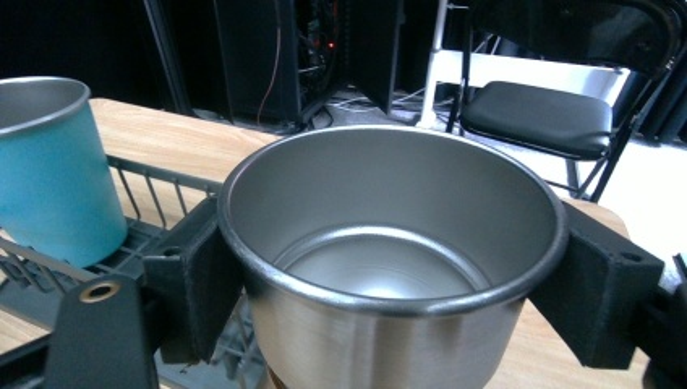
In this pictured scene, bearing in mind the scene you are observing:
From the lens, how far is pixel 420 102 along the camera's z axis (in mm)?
2019

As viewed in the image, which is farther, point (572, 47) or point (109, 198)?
point (572, 47)

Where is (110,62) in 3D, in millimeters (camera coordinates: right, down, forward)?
(-862, -490, 1298)

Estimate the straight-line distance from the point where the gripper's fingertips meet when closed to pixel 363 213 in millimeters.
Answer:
35

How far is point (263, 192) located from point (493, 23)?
91.6 centimetres

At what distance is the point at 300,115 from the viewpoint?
1.753 meters

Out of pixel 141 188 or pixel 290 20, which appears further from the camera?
pixel 290 20

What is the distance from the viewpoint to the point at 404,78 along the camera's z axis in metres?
2.110

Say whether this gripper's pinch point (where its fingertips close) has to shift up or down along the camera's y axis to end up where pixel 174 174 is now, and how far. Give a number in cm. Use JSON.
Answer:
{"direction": "up", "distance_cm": 2.0}

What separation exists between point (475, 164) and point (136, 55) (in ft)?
5.333

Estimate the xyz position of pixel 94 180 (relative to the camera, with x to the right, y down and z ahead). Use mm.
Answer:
(-164, -9, 231)

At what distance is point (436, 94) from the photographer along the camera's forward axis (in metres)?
1.996

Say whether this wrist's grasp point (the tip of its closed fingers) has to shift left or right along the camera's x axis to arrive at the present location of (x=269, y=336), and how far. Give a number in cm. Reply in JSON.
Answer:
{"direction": "left", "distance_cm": 2.4}

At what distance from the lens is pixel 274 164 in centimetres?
10.8

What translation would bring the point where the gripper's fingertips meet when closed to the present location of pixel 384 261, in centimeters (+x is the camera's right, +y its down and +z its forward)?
(0.7, 1.9, 2.1)

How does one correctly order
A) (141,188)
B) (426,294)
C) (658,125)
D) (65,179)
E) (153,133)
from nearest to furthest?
(426,294) → (65,179) → (141,188) → (153,133) → (658,125)

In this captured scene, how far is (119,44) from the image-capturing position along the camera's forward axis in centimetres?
130.6

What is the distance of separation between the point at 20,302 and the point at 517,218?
34.1 cm

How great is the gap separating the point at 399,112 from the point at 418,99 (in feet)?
0.442

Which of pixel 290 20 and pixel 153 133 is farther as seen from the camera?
pixel 290 20

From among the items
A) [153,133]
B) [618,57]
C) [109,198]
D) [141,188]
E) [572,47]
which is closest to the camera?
[109,198]

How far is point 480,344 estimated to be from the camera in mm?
63

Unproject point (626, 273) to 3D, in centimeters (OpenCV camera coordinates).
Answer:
(5.2, 1.4, 6.4)

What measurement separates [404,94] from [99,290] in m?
2.169

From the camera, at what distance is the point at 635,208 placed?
4.475 ft

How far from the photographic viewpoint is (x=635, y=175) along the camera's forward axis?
154.2 centimetres

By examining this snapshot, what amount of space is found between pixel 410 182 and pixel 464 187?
0.022m
